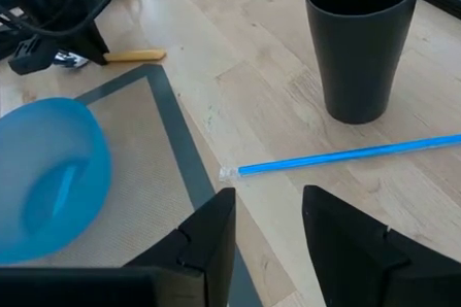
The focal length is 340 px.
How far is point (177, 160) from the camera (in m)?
0.350
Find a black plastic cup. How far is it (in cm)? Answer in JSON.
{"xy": [361, 31], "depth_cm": 22.0}
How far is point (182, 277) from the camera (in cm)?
4.3
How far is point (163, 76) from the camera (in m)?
0.431
